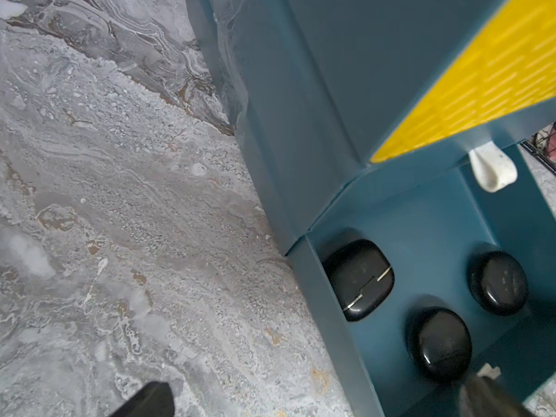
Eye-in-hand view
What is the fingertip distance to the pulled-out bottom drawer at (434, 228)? 204 mm from the fingertips.
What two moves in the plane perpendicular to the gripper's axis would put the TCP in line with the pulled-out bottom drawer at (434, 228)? The gripper should go 101 mm to the right and 44 mm down.
